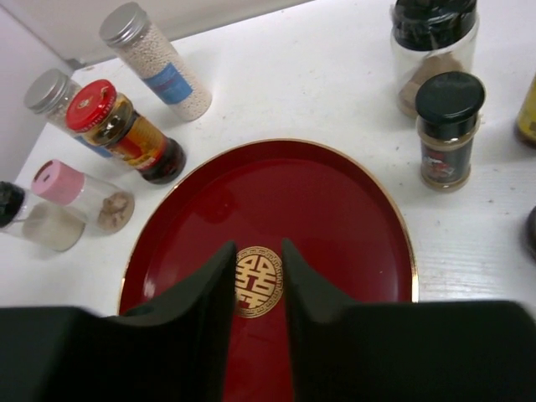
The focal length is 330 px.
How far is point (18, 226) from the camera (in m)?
0.41
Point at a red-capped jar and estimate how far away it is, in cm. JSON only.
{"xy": [101, 113], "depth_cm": 33.2}
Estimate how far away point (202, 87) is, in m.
0.46
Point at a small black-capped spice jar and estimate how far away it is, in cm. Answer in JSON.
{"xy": [449, 100], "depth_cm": 20.7}
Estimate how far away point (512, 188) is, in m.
0.27
